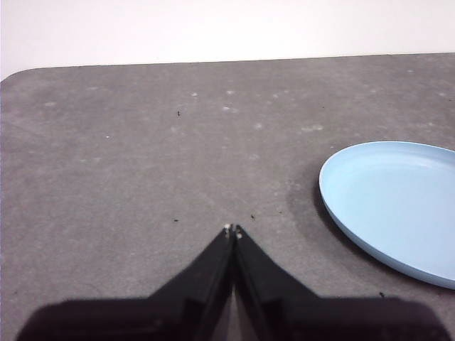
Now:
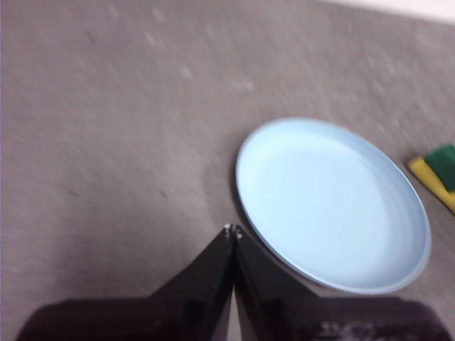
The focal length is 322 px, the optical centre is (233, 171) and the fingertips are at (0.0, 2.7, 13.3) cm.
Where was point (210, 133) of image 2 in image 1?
[287, 167]
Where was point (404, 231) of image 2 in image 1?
out of view
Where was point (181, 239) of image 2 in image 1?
[274, 251]
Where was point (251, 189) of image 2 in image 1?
[338, 205]
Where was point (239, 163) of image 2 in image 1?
[321, 183]
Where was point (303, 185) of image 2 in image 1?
[395, 198]
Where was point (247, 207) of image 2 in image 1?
[339, 219]
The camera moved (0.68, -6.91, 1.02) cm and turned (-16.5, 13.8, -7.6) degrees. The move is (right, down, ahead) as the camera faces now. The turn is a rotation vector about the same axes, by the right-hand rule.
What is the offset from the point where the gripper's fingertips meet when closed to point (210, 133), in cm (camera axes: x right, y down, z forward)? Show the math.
In image 1: (287, 167)
Lens distortion: small
With the camera's turn undone = (287, 167) rotated by (16.5, -13.8, 7.6) degrees = (216, 74)
Parallax in y = 74 - 133 = -59 px
Pixels from centre = 74 - 171 = -97 px
Depth = (focal length * move down - pixels from centre * move ahead) / parallax = (322 * (-6.91) - (-97) * 1.02) / (-59) = (-2225.02 - (-98.94)) / (-59) = -2126.08 / (-59) = 36.0 cm
Right of the camera = (x - centre x) * depth / focal length = (210 - 233) * 36.0 / 322 = -2.6 cm
Down from the camera = (y - centre y) * depth / focal length = (133 - 171) * 36.0 / 322 = -4.2 cm
Offset = (right, down, depth) - fingertips = (-2.6, -4.2, 36.0) - (0.0, 2.7, 13.3) = (-2.6, -6.9, 22.7) cm
Between the fingers? no
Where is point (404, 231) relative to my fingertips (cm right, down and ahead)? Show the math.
In image 1: out of view, so can't triangulate
Depth: about 32.4 cm
Right of the camera = (x - centre x) * depth / focal length = (404 - 233) * 32.4 / 322 = 17.2 cm
Down from the camera = (y - centre y) * depth / focal length = (231 - 171) * 32.4 / 322 = 6.0 cm
Offset = (right, down, depth) - fingertips = (17.2, 6.0, 32.4) - (0.0, 2.7, 13.3) = (17.2, 3.3, 19.1) cm
Between the fingers? no
